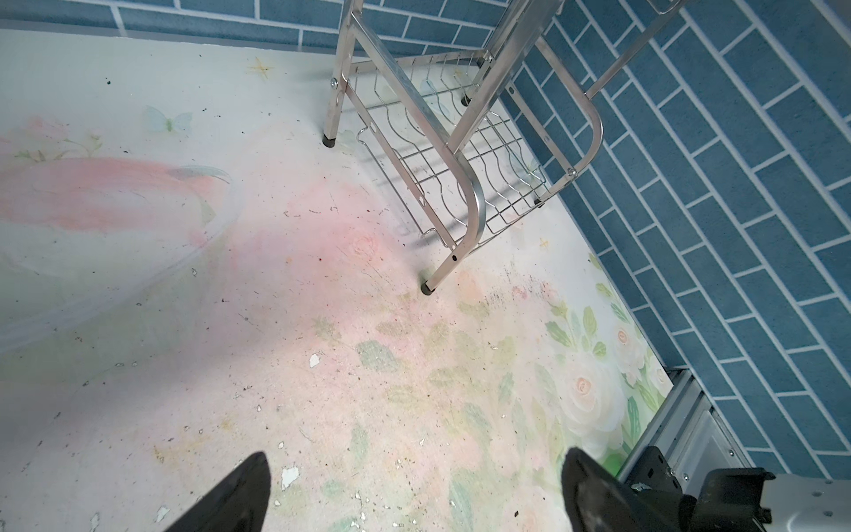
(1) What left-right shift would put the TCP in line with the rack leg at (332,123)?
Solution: left: 10.2 cm
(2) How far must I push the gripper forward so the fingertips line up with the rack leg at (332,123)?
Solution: 34.8 cm
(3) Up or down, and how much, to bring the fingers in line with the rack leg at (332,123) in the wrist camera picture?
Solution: up: 8.9 cm
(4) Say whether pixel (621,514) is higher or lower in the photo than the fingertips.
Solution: lower
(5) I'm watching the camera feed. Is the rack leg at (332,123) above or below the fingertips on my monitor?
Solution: above
